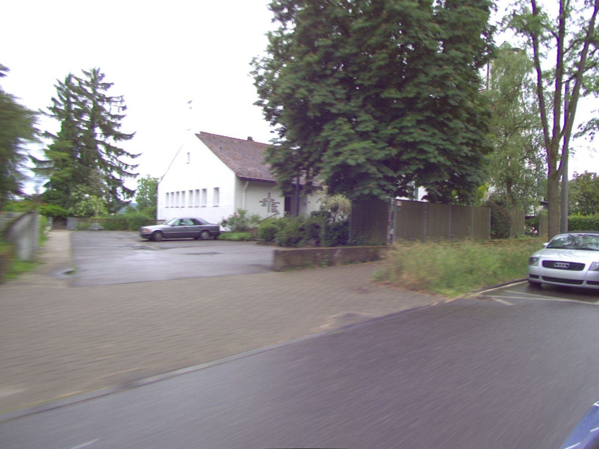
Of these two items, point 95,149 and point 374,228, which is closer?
point 374,228

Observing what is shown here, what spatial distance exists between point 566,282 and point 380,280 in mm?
3953

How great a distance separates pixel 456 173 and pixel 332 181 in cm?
596

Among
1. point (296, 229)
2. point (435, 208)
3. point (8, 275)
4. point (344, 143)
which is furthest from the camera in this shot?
point (296, 229)

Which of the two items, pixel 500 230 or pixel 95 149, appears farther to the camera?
pixel 95 149

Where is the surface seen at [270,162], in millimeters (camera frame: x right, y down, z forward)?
(-1268, -2663, 16581)

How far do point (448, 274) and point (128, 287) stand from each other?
6.78 m

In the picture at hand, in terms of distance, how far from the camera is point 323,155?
41.8 feet

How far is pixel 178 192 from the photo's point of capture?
3281 centimetres

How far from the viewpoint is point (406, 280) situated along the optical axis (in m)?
8.41

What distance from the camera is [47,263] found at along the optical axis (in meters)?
10.6

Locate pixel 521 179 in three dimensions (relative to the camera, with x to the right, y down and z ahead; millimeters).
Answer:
(14702, -2888, 24226)

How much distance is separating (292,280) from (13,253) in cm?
688

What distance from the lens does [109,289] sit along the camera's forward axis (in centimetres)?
707

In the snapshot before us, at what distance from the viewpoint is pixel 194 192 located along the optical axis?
2955 cm

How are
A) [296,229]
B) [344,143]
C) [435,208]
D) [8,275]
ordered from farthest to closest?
[296,229]
[435,208]
[344,143]
[8,275]

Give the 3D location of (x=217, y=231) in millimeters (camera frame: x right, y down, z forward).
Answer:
(-5178, 399, 23544)

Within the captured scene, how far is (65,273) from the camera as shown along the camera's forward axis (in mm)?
9251

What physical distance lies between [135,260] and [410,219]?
32.0ft

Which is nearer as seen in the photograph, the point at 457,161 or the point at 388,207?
the point at 388,207

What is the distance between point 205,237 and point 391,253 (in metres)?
16.3

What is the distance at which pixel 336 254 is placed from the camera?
11.1m

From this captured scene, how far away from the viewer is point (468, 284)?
8.17m
